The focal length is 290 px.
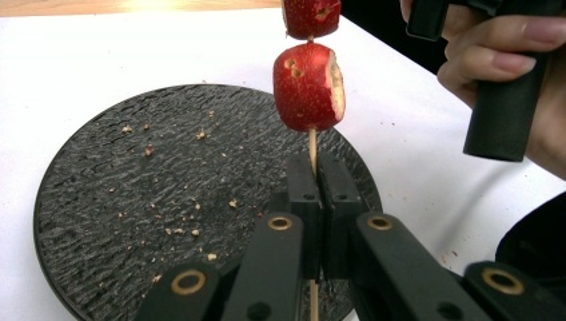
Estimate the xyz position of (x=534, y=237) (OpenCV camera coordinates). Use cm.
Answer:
(14.4, 4.4, 16.3)

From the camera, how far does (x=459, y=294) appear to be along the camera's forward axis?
4.9 cm

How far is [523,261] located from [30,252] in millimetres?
273

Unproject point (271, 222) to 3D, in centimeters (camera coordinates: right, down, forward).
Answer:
(-0.3, 1.6, 7.3)

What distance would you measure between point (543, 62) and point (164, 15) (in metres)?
0.395

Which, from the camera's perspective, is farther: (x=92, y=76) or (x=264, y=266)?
(x=92, y=76)

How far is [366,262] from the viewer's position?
0.215ft

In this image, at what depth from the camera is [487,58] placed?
12.8cm

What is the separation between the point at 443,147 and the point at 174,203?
281 millimetres

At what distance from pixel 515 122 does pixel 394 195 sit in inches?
5.03

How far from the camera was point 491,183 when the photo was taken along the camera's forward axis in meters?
0.288

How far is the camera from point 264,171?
0.216 m

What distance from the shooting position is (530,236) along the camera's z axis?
16.5cm

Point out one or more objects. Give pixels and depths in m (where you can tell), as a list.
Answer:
- stick (311, 143)
- plate (134, 201): 0.172 m

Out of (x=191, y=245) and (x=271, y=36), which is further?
(x=271, y=36)

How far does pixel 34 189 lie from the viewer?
0.575 ft

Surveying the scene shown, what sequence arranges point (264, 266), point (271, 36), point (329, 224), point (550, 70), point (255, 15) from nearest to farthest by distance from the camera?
point (264, 266) → point (329, 224) → point (550, 70) → point (271, 36) → point (255, 15)

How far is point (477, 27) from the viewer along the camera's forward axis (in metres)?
0.136
